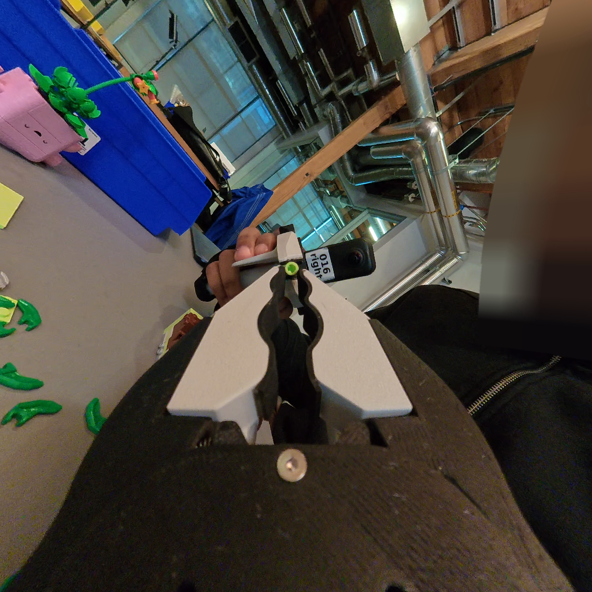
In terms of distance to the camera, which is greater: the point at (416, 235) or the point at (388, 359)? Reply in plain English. Probably the point at (416, 235).
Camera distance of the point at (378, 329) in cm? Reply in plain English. 9.1 cm or so.
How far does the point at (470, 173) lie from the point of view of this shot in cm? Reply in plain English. 237.6 cm from the camera.
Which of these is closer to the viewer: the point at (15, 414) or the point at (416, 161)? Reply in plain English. The point at (15, 414) is nearer.
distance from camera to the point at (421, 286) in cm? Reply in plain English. Estimated at 38.8 cm.
